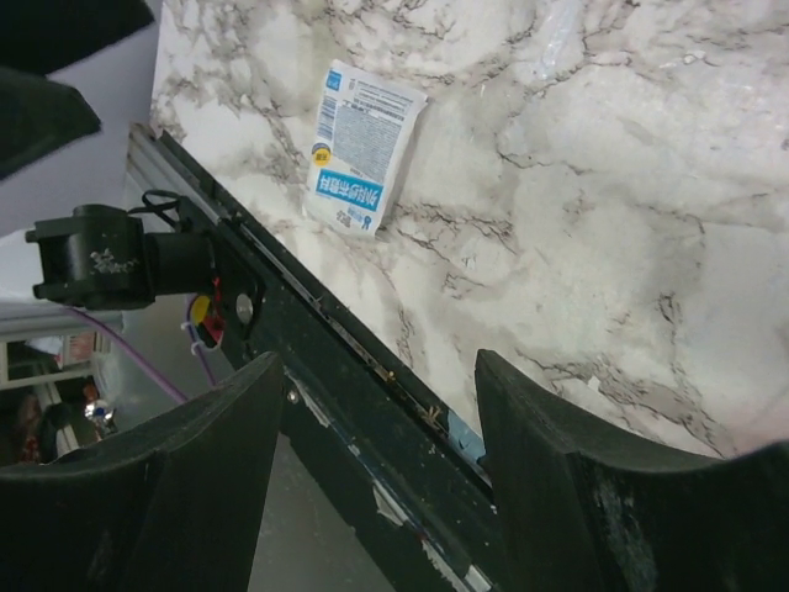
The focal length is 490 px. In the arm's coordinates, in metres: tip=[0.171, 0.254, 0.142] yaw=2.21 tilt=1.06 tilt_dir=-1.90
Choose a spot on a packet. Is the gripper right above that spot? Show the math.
Packet: at (367, 114)
Going straight down, the gripper lands at: (571, 323)
Error right in the image ≈ -0.125 m
Error up in the image ≈ 0.125 m
Image right, in the arm's axes = (cos(yaw), sin(yaw)) = (cos(2.21), sin(2.21)) = (-0.597, 0.803)
Image up, in the arm's axes = (-sin(yaw), cos(yaw)) = (-0.803, -0.597)
Move = error right · image right + error up · image up = -0.125 · (-0.597, 0.803) + 0.125 · (-0.803, -0.597) = (-0.026, -0.175) m
Goal = tip + move = (0.171, 0.254) + (-0.026, -0.175) = (0.145, 0.079) m
Distance to move = √((-0.026)² + (-0.175)²) = 0.177 m
Lined up (within 0.02 m)? 0.177 ≥ 0.02, so no
